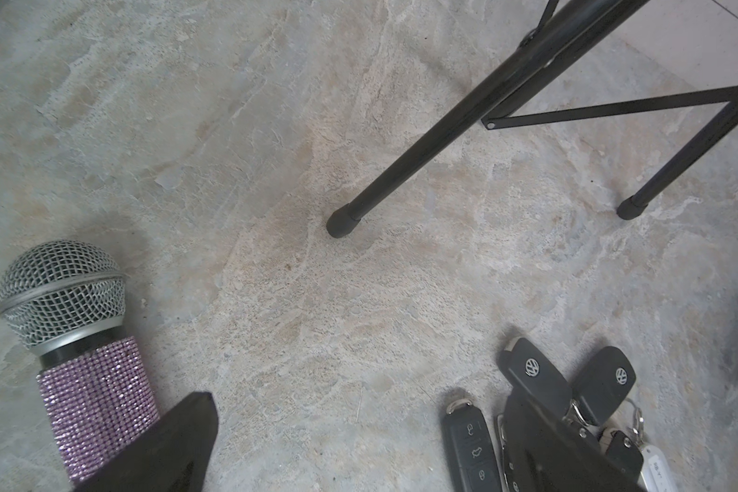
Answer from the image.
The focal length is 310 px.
To line the gripper up with the black car key at (465, 430), it needs to move 7.2 centimetres to the right.
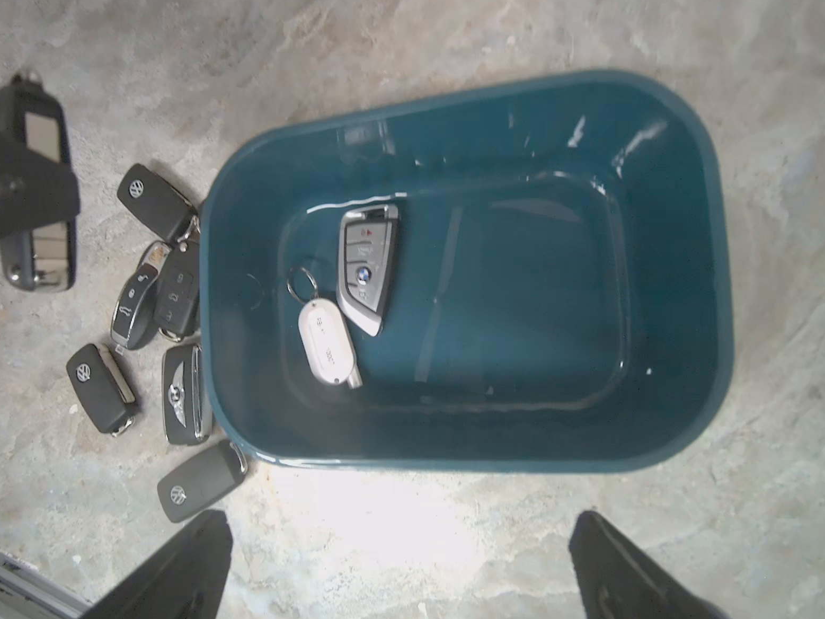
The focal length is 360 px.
To line the gripper up with the dark teal storage box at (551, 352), it needs to move 9.1 centimetres to the right.
